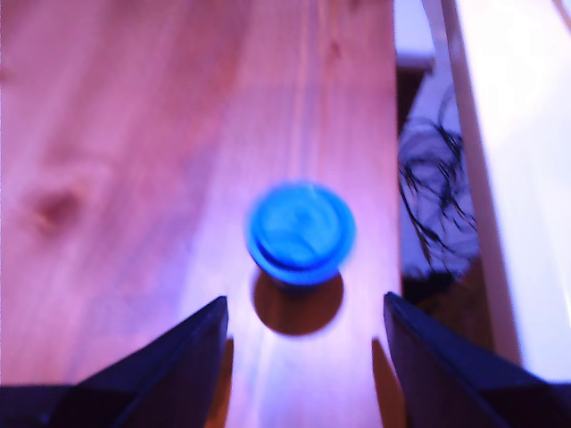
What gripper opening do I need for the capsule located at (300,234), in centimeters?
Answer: 3.4 centimeters
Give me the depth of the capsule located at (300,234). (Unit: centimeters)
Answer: 12.7 centimeters
